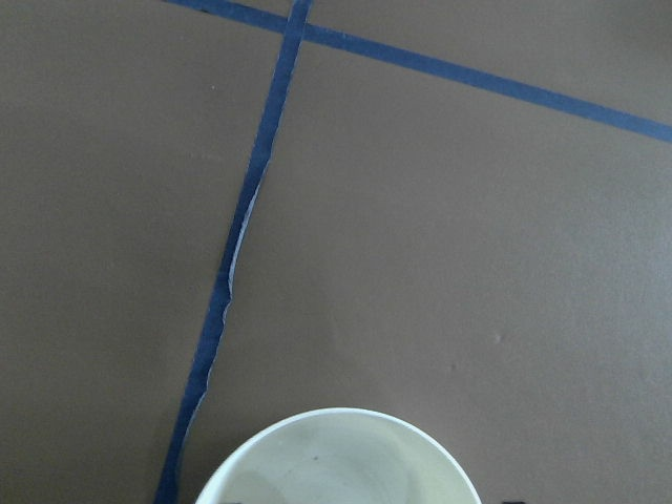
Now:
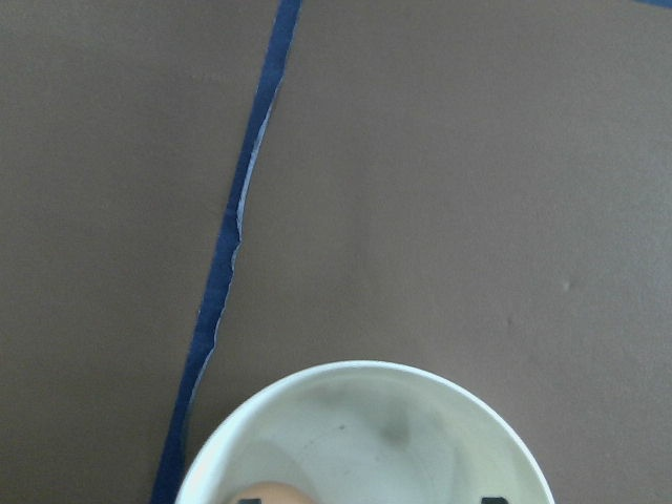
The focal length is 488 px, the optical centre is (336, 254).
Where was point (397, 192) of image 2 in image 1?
[364, 259]
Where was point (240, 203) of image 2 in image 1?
[232, 266]
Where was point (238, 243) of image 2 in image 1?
[229, 300]
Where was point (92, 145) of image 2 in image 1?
[100, 212]
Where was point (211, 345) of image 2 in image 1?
[204, 390]
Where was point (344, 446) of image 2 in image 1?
[318, 474]
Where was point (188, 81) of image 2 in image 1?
[187, 159]
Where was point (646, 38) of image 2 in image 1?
[562, 138]
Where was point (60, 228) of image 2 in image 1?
[69, 285]
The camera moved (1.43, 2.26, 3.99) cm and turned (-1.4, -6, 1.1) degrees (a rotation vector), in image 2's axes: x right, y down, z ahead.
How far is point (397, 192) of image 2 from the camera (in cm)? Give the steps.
Same point in image 1: (364, 259)
Lens distortion: small
Without the rotation = (364, 259) rotated by (1.4, 6, -1.1) degrees = (416, 246)
Disparity in y = 246 − 192 = 54 px
Pixels from centre = 246 − 254 = -8 px
Depth = (focal length × move down − pixels from centre × move ahead) / disparity = (488 × 2.26 − (-8) × 3.99) / 54 = (1102.88 − (-31.92)) / 54 = 1134.8 / 54 = 21.0 cm
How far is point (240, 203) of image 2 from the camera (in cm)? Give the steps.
Same point in image 1: (232, 266)
Lens distortion: small
Without the rotation = (232, 266) rotated by (1.4, 6, -1.1) degrees = (285, 255)
Disparity in y = 255 − 203 = 52 px
Pixels from centre = 255 − 254 = 1 px
Depth = (focal length × move down − pixels from centre × move ahead) / disparity = (488 × 2.26 − 1 × 3.99) / 52 = (1102.88 − 3.99) / 52 = 1098.89 / 52 = 21.1 cm
